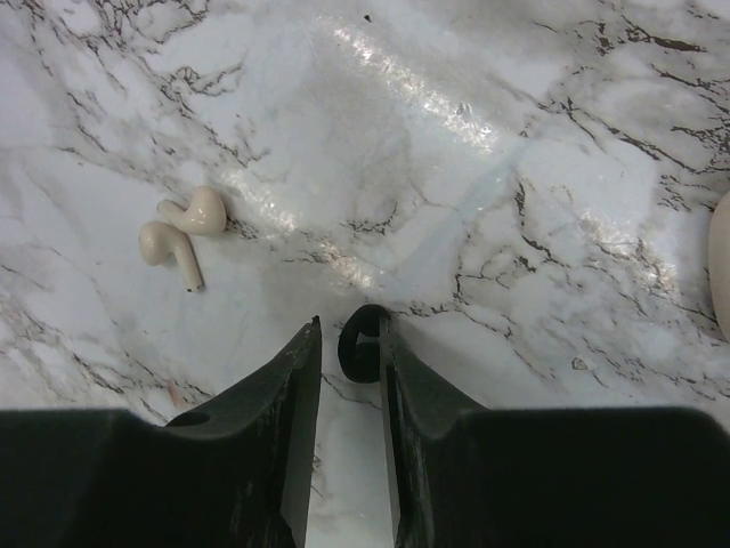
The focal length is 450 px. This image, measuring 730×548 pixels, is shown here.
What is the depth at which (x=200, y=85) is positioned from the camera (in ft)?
0.55

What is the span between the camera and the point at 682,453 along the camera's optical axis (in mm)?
32

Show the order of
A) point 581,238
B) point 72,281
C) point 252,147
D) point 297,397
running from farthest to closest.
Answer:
point 72,281 → point 252,147 → point 581,238 → point 297,397

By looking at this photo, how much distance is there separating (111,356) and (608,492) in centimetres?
21.5

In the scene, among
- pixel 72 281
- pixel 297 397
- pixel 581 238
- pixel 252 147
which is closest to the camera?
pixel 297 397

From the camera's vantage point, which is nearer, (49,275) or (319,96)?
(319,96)

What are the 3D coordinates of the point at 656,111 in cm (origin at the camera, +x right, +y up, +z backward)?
(8.4, 4.8, -12.9)

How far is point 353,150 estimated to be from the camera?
0.15 metres

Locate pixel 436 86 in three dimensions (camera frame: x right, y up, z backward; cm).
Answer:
(2.2, 6.2, -14.5)

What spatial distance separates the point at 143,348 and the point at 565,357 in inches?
6.67

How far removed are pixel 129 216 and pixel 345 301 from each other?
0.10 metres

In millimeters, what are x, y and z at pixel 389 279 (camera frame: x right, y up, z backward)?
(8, -1, -159)

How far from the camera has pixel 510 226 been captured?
145 millimetres

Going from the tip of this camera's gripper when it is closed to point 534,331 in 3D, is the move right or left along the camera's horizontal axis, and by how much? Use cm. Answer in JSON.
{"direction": "right", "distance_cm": 6.1}

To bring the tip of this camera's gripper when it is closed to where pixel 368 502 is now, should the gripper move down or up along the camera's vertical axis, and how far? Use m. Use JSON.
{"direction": "down", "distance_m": 0.069}

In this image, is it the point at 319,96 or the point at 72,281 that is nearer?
the point at 319,96

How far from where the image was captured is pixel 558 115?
13.7 centimetres

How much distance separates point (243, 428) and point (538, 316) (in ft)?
0.36

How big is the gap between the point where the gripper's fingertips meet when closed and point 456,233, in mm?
49

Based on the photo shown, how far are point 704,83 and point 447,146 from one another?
0.241 feet

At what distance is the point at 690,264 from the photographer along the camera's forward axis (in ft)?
0.44

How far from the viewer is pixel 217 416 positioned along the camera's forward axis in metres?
0.08

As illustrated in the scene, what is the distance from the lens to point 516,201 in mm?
144

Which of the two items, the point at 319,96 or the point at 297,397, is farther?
the point at 319,96

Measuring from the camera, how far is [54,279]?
0.660ft

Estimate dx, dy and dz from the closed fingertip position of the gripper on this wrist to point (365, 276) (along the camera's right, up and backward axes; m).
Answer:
(0.005, 0.019, -0.012)

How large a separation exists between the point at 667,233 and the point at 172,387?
0.637 ft
